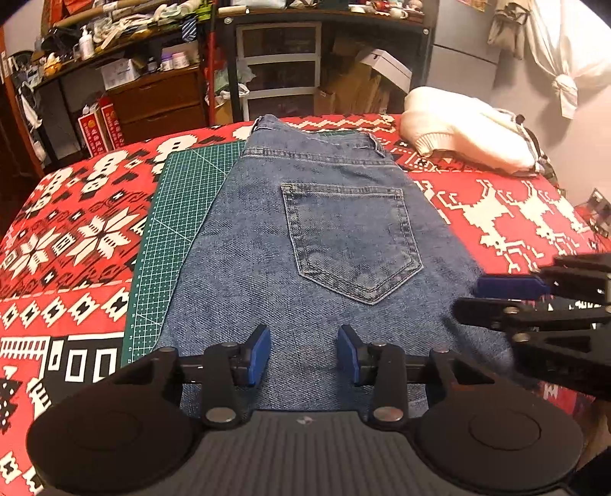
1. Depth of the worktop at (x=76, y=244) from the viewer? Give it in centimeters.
25.4
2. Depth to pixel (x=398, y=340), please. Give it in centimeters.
18.1
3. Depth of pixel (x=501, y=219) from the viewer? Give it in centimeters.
28.7
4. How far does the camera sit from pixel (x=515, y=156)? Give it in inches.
12.9
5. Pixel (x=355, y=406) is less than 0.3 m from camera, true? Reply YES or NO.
YES.
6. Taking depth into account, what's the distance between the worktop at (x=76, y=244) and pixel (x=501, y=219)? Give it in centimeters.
51.4
